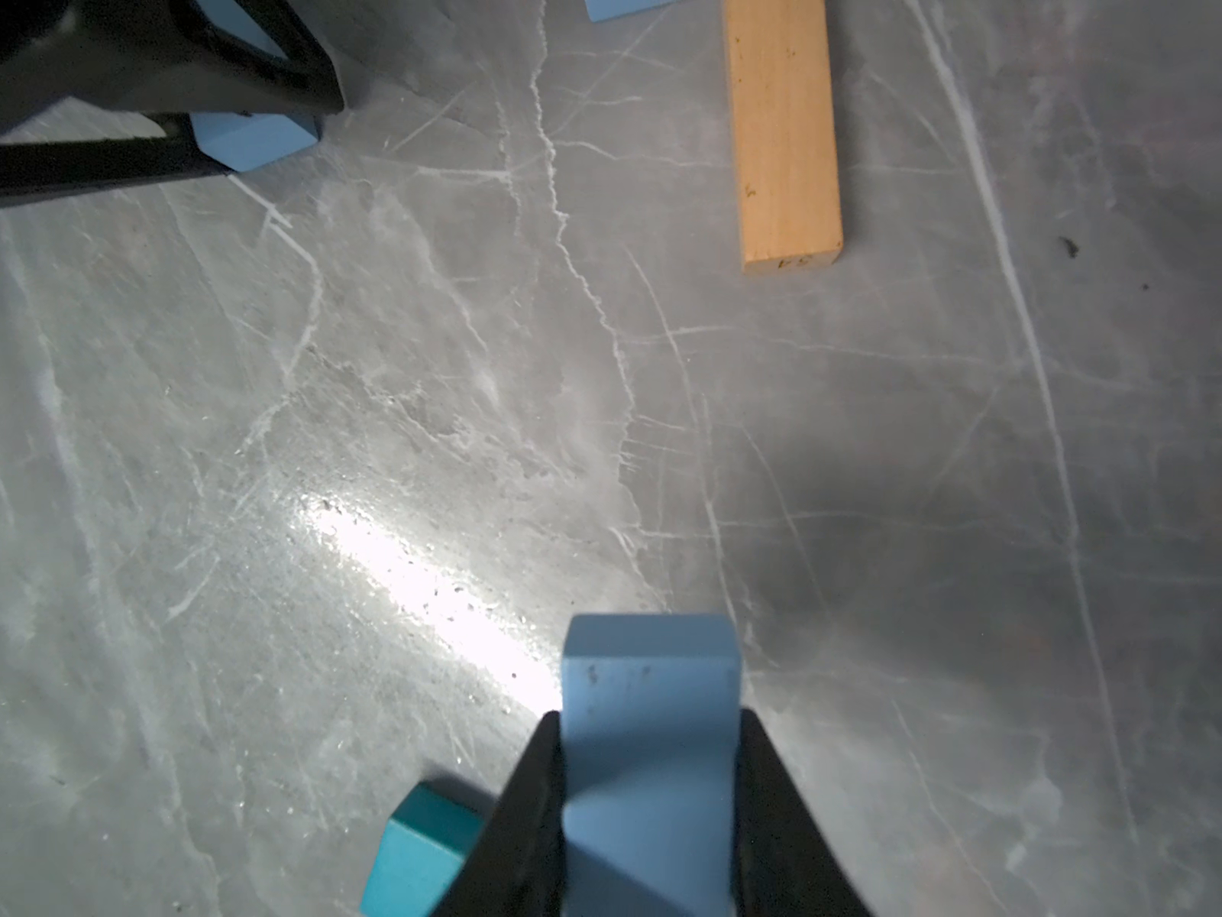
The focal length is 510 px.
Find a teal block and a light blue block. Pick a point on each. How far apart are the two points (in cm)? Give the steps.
Teal block: pixel (430, 832), depth ~ 15.0 cm
Light blue block: pixel (648, 670), depth ~ 7.6 cm
Offset across the image ~ 9.5 cm
Depth offset = 15.0 - 7.6 = 7.4 cm
Distance = sqrt(offset across the image**2 + depth offset**2) = sqrt(9.5**2 + 7.4**2) = 12.0 cm
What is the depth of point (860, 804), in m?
0.15
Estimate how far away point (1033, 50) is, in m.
0.14
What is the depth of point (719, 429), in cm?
14.8
